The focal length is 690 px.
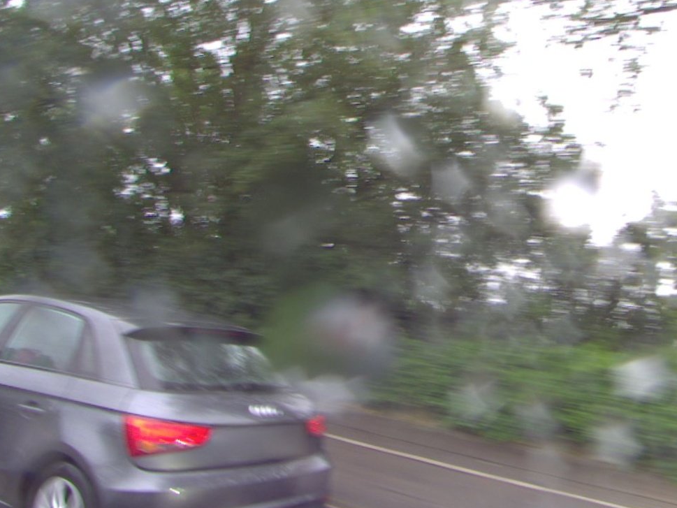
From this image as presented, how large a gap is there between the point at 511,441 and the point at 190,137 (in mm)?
8697

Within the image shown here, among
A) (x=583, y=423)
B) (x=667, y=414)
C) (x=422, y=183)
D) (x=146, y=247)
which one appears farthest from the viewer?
(x=146, y=247)

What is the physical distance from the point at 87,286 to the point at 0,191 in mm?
4520

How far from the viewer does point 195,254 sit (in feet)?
43.1

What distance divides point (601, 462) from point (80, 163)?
12333 mm

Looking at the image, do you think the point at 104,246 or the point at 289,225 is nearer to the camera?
the point at 289,225

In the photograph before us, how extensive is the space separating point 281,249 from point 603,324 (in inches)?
282

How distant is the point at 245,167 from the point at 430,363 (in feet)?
14.9

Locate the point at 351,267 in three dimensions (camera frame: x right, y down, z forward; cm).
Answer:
(23, 23, 1159)

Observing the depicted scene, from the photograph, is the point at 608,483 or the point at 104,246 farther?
the point at 104,246

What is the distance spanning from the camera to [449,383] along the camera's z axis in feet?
31.0

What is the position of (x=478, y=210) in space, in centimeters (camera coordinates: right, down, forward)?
(285, -85, 1389)

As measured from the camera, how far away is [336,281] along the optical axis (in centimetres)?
1141

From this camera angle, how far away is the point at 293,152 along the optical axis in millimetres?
11710

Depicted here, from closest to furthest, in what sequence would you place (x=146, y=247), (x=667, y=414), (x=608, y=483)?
(x=608, y=483) < (x=667, y=414) < (x=146, y=247)

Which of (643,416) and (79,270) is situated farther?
(79,270)

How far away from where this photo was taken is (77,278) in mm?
15449

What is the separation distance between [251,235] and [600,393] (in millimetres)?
6955

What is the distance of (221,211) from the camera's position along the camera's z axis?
494 inches

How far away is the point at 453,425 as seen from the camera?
30.4 ft

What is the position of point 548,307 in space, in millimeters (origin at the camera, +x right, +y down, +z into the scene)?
(3256, 782, 10350)

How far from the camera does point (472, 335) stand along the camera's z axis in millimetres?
10397

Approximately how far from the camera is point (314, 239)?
13.0 m
